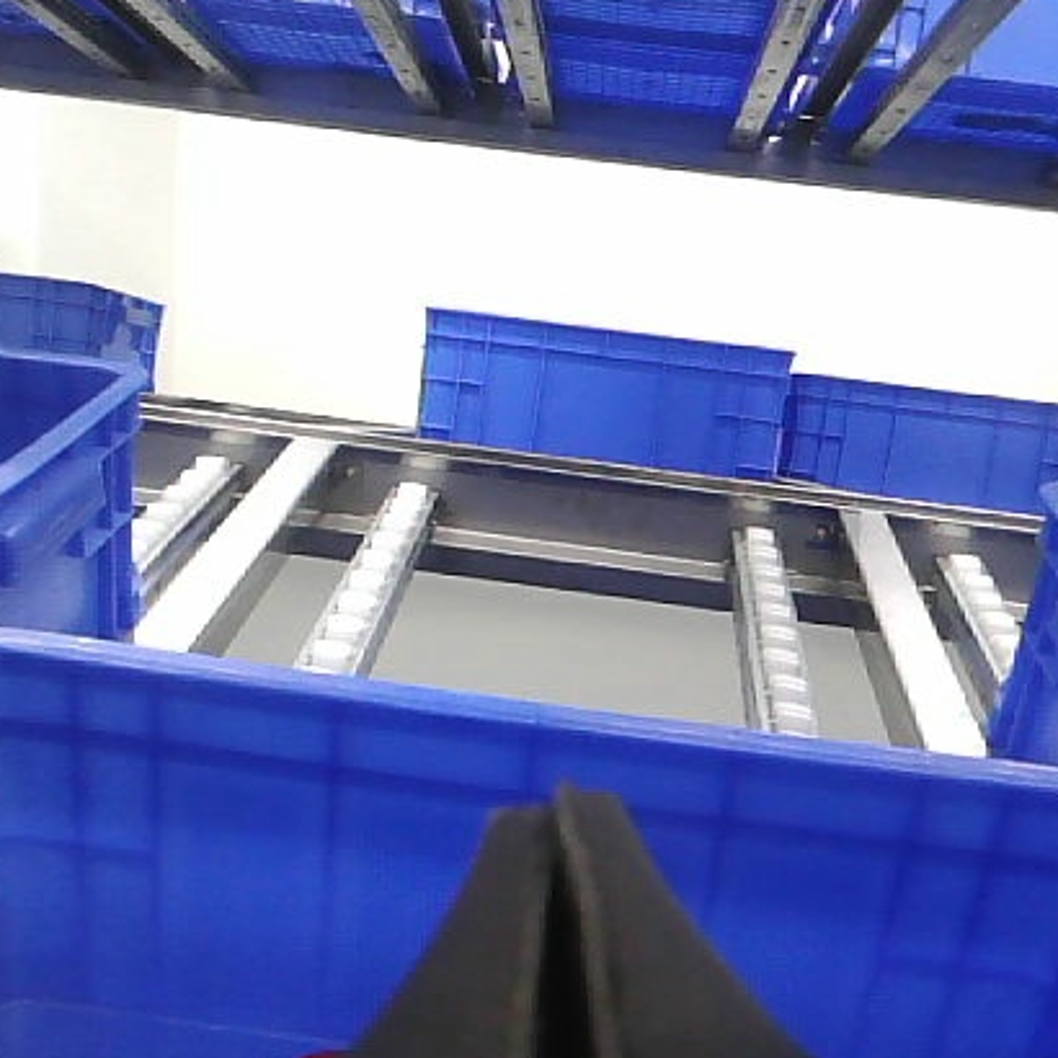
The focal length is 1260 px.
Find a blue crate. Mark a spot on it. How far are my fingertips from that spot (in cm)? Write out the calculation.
Where the fingertips would meet: pixel (557, 896), depth ≈ 11.7 cm
Blue crate: pixel (519, 385), depth ≈ 128.9 cm
Forward = object depth − fingertip depth = 128.9 − 11.7 = 117.2 cm
Right of the fingertips ≈ -3.2 cm
Down from the fingertips ≈ -20.3 cm
Straight-line distance = √(forward² + right² + down²) = √(117.2² + (-3.2)² + (-20.3)²) = 119.0 cm
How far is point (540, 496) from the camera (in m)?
1.016
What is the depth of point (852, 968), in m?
0.445
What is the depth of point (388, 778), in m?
0.430
